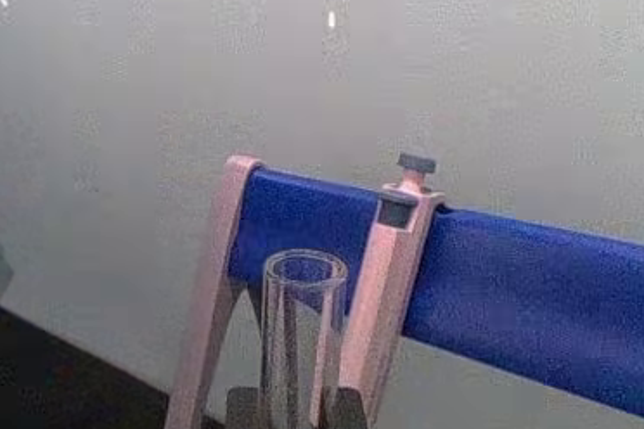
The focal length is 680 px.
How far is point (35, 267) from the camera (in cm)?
81.1
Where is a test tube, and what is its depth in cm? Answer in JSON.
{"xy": [298, 268], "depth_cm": 14.2}
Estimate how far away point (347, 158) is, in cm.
50.4
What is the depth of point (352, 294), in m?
0.364
